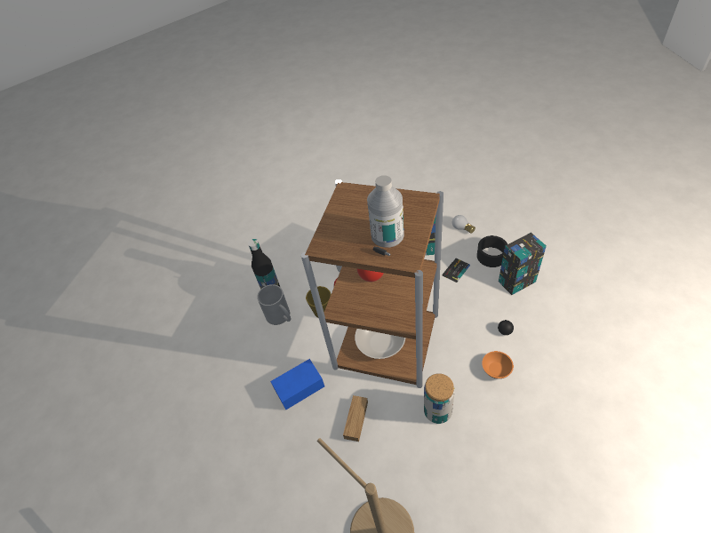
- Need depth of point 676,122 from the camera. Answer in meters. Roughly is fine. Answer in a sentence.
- From where the picture was taken, point 676,122 is about 1.9 m away.
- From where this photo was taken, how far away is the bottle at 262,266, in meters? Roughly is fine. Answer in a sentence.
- The photo places the bottle at 262,266 at a depth of 1.4 m.
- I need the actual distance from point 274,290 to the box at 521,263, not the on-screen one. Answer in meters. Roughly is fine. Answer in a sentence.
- As the crow flies, point 274,290 to the box at 521,263 is 0.7 m.
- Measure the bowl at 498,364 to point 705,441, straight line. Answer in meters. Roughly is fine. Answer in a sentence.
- From the bowl at 498,364 to point 705,441 it is 0.5 m.
